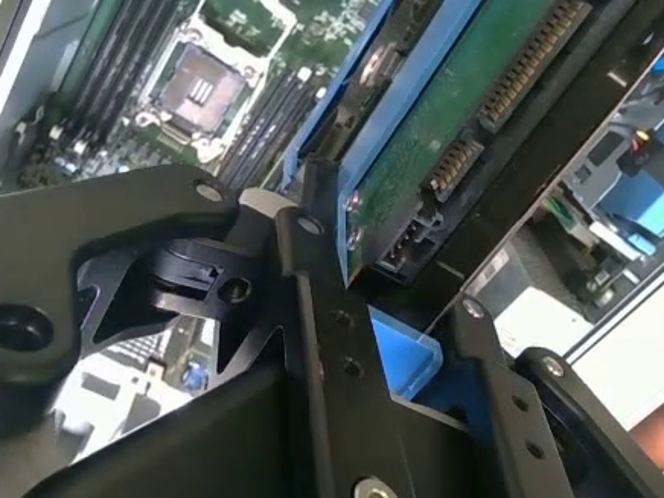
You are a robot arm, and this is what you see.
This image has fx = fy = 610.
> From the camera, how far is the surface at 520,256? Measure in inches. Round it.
Somewhere near 17in.
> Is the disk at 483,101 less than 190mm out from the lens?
Yep
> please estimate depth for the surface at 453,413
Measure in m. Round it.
The surface at 453,413 sits about 0.11m away.
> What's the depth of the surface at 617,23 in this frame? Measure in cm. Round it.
About 10cm from the camera.
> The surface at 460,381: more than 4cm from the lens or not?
Yep
